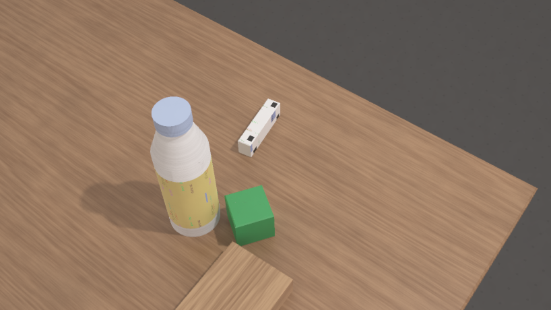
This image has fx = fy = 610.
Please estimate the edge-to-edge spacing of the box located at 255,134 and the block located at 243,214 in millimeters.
59 millimetres.

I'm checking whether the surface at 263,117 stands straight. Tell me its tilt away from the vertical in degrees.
90 deg.

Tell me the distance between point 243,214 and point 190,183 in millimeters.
63 millimetres.

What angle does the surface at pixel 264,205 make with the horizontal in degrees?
1 deg.

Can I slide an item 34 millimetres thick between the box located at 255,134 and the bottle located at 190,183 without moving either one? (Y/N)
Y.

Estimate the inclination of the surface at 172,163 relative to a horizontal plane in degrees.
70 deg.

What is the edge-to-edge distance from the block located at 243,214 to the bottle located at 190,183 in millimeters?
7 millimetres.

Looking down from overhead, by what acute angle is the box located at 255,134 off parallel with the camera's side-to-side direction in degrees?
62 deg.

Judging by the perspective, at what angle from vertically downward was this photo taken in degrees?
37 deg.

